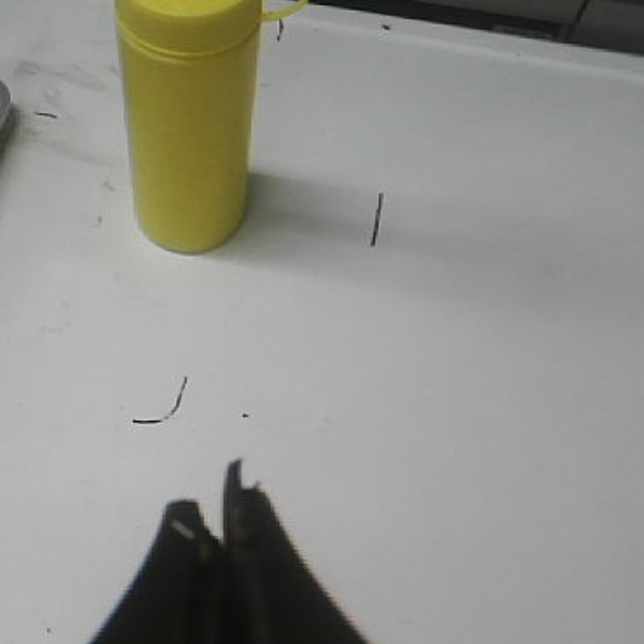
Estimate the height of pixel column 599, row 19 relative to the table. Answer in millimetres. Roughly 18 mm.
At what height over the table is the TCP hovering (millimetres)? Roughly 276 mm.
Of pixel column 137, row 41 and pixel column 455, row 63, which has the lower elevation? Pixel column 455, row 63.
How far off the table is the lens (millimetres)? Roughly 393 mm.
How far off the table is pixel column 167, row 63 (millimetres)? Roughly 140 mm.
